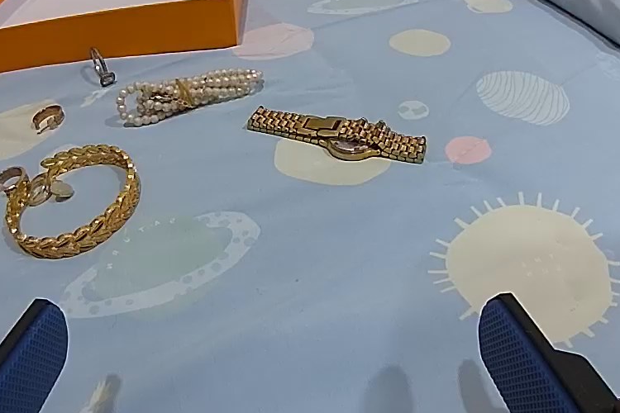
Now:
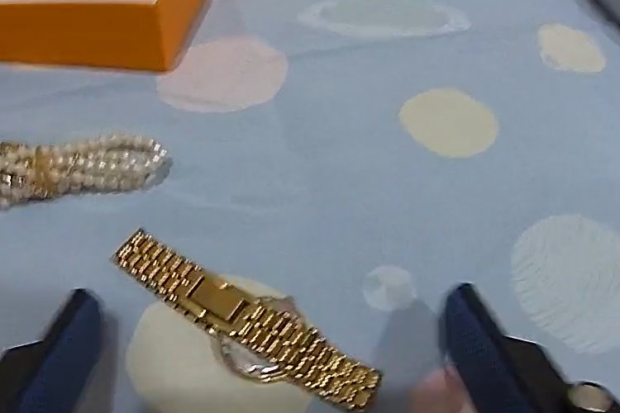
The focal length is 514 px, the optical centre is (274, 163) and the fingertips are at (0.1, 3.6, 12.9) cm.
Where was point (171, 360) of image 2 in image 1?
[301, 160]
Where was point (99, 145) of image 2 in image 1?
[216, 74]
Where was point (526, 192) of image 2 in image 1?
[476, 65]
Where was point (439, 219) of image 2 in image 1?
[430, 80]
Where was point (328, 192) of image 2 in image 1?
[362, 78]
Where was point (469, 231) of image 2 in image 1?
[449, 83]
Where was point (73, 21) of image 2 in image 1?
[170, 16]
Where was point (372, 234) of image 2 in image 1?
[395, 90]
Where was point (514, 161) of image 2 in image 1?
[465, 53]
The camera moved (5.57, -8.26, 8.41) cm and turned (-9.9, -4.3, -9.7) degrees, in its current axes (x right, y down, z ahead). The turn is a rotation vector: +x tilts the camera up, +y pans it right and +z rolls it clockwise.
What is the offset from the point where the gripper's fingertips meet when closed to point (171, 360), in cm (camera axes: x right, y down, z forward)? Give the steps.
Same point in image 1: (301, 160)
Lens distortion: noticeable, but triangulation still works here
Without the rotation = (301, 160) rotated by (9.9, 4.3, 9.7) degrees = (348, 78)
Shift in y = 78 - 360 = -282 px
Pixels from centre = 78 - 163 = -85 px
Depth = (focal length * move down - pixels from centre * move ahead) / shift = (514 * (-8.26) - (-85) * 8.41) / (-282) = (-4245.64 - (-714.85)) / (-282) = -3530.79 / (-282) = 12.5 cm
Right of the camera ~ -2.7 cm
Down from the camera ~ 5.2 cm
Offset = (right, down, depth) - fingertips = (-2.7, 5.2, 12.5) - (0.1, 3.6, 12.9) = (-2.8, 1.6, -0.4) cm
Between the fingers? maybe
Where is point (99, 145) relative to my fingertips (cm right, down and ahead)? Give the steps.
Same point in image 1: (216, 74)
Lens distortion: small
Without the rotation = (216, 74) rotated by (9.9, 4.3, 9.7) degrees = (277, -26)
Shift in x = 277 - 99 = 178 px
Pixels from centre = 277 - 274 = 3 px
Depth = (focal length * move right - pixels from centre * move ahead) / shift = (514 * 5.57 - 3 * 8.41) / 178 = (2862.98 - 25.23) / 178 = 2837.75 / 178 = 15.9 cm
Right of the camera ~ -5.6 cm
Down from the camera ~ -0.6 cm
Offset = (right, down, depth) - fingertips = (-5.6, -0.6, 15.9) - (0.1, 3.6, 12.9) = (-5.7, -4.2, 3.0) cm
Between the fingers? no
